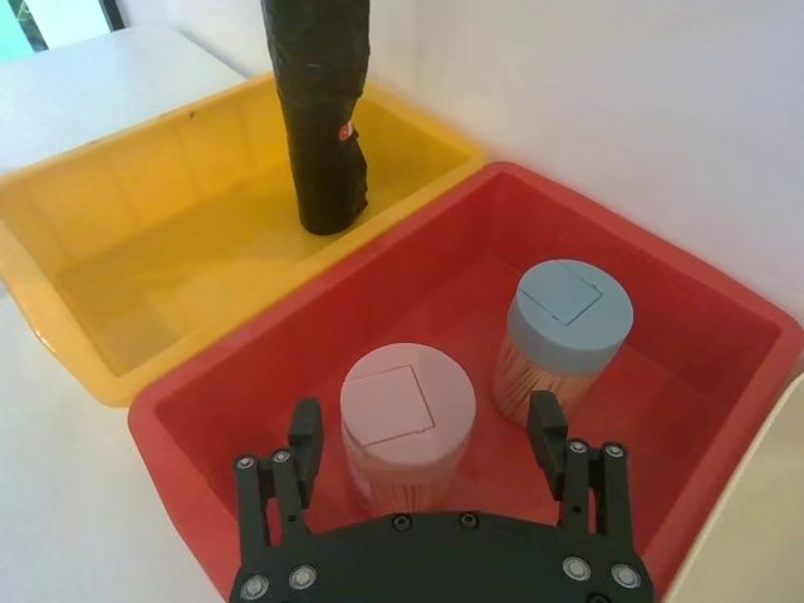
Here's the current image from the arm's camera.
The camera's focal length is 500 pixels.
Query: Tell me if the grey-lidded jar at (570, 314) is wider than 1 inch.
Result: yes
